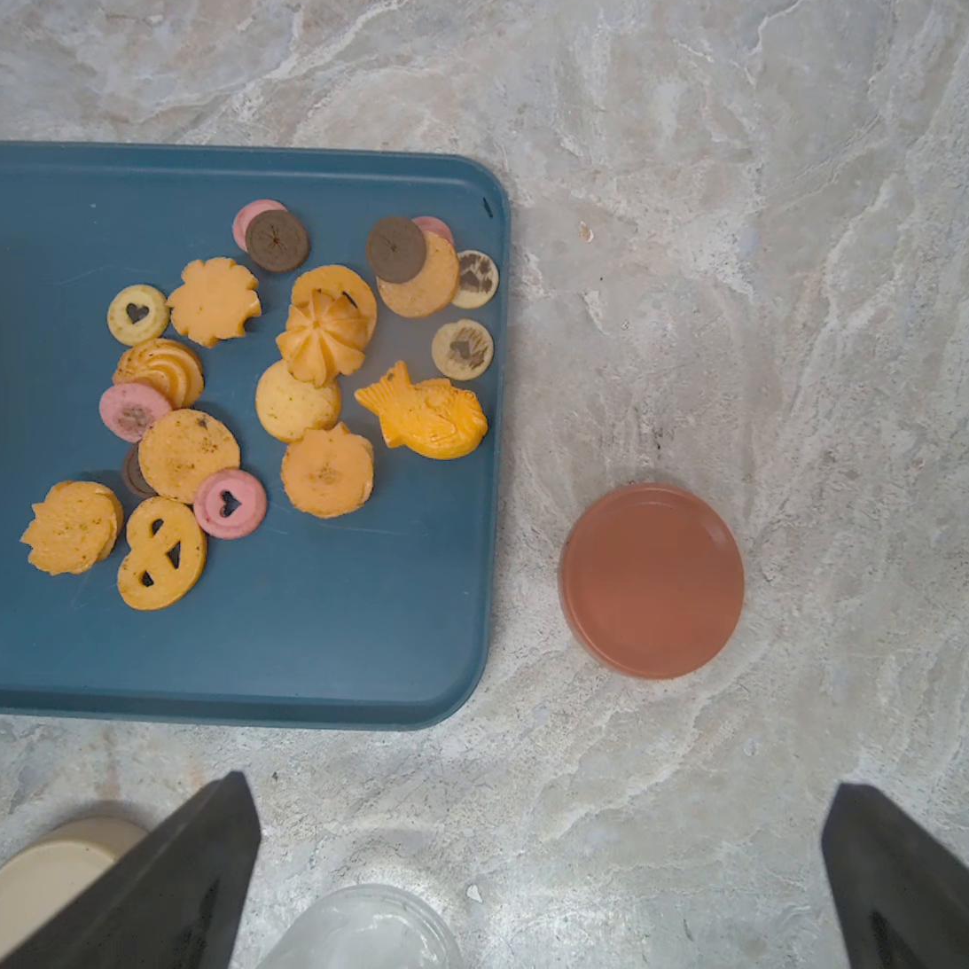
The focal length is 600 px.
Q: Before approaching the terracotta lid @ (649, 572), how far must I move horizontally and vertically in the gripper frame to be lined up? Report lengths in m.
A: 0.049 m to the right, then 0.071 m down.
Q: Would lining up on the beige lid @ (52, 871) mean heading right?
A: No.
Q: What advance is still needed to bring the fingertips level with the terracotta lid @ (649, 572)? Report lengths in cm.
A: 15.9 cm.
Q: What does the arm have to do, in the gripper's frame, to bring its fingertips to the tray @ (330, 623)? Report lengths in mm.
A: 99 mm to the left, then 99 mm down, then 159 mm forward.
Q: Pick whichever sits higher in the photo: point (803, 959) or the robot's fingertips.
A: The robot's fingertips.
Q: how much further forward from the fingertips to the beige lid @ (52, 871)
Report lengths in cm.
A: 9.5 cm.
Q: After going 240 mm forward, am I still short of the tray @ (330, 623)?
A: No.
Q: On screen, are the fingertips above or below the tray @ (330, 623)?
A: Below.
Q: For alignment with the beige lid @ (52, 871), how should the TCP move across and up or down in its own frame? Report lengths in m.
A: 0.213 m to the left, then 0.174 m down.
